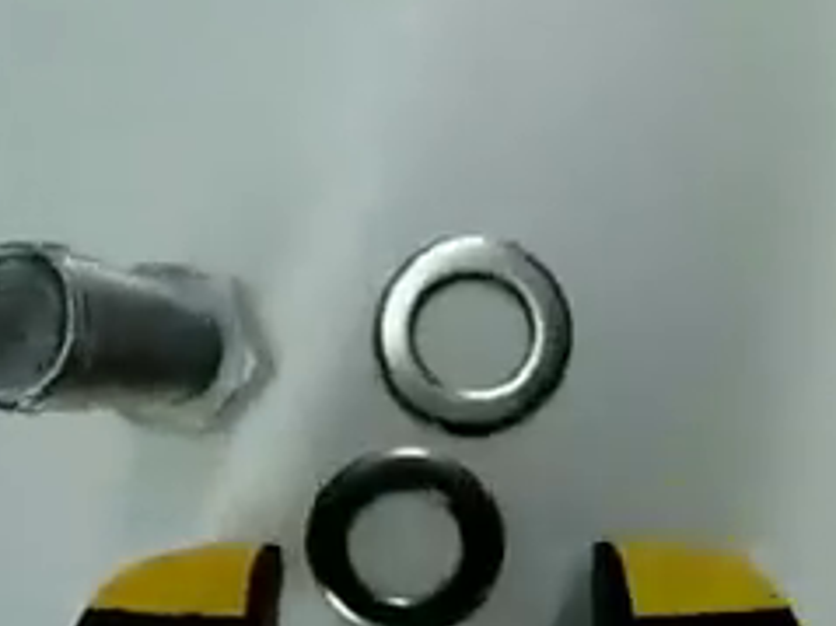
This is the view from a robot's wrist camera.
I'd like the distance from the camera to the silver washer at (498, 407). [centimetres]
13.6 centimetres
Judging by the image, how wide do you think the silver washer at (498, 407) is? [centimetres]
3.7 centimetres
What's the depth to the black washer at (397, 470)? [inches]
5.3 inches
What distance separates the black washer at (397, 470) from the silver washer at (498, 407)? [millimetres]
23 millimetres
